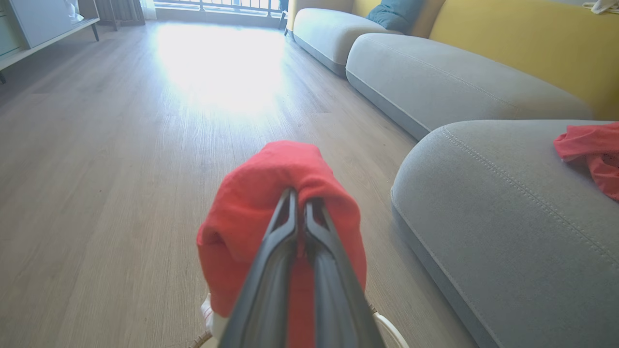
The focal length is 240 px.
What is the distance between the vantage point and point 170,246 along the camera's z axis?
0.558 meters

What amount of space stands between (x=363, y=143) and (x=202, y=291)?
31.88 inches

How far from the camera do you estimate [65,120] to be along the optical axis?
2.920ft

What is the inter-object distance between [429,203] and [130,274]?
65.7cm

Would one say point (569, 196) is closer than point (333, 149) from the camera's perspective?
Yes

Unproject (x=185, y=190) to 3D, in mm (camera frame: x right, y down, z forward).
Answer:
(-360, 70, 697)

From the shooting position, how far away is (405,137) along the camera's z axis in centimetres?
114.3

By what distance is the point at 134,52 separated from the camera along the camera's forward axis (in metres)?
1.593

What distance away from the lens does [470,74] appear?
2.808 ft

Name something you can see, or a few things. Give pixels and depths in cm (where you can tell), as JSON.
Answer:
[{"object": "red garment", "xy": [271, 202]}, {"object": "grey seat", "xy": [483, 202], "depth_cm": 39.7}]

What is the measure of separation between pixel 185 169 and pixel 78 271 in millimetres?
369

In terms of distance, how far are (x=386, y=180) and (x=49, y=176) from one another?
3.524 ft

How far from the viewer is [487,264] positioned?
0.389m

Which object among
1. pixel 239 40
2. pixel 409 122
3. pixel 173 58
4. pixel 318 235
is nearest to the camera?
pixel 318 235

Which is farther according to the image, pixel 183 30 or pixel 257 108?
pixel 183 30

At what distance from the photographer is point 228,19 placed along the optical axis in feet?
8.995

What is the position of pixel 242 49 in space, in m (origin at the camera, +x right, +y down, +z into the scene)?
(-0.542, -0.975, 1.951)

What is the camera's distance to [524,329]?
0.334 metres
